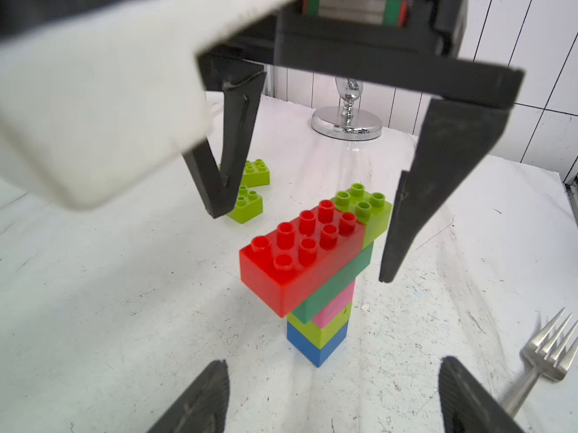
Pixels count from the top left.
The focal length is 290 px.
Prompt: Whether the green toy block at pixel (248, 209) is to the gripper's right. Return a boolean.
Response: False

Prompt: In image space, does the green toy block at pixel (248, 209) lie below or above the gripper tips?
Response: Above

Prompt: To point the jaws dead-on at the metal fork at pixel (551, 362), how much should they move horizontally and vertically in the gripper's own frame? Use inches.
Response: 6.3 in right, 4.0 in down

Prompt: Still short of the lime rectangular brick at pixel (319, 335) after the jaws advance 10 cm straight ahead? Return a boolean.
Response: False

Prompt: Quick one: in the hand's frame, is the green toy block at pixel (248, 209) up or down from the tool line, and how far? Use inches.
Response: 2.1 in down

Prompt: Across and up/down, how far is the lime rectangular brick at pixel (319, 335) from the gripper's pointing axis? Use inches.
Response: 0.2 in left, 2.3 in down

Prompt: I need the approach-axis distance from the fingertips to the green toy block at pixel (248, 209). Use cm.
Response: 20.7 cm

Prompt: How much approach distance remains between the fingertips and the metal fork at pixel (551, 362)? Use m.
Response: 0.076 m

